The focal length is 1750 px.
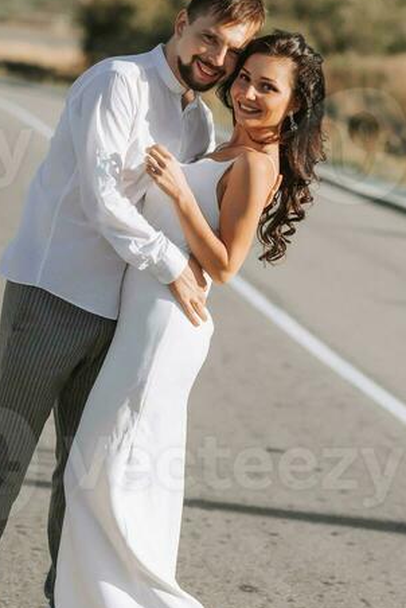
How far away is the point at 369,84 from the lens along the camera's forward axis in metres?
33.5

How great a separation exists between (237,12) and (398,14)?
46726mm

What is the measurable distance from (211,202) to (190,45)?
0.45 m

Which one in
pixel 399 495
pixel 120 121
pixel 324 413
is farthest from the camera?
pixel 324 413

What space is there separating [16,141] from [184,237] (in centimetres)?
2090

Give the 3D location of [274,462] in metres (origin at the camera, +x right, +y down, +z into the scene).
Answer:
(0.33, 0.71, 8.03)

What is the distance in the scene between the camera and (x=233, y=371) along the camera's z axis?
33.4 ft

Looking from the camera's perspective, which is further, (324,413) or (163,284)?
(324,413)

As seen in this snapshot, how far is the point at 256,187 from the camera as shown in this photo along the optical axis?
4.89 m

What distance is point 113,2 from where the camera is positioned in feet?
172

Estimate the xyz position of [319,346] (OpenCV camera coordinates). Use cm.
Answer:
(74, 27, 1119)

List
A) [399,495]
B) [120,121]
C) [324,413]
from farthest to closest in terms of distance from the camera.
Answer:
[324,413] > [399,495] > [120,121]

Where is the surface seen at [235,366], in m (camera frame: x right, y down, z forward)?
(0.19, 0.37, 10.37)

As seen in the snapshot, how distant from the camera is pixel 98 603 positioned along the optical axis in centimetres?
493

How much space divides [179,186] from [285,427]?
4.07 m

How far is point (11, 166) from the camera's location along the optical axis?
2227cm

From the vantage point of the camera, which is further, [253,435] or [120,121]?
[253,435]

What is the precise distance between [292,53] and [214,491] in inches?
117

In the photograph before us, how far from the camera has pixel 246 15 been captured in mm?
4845

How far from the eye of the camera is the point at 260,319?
12166 mm

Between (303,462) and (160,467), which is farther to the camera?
(303,462)

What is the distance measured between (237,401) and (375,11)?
41455mm

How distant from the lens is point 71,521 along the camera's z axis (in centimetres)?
495
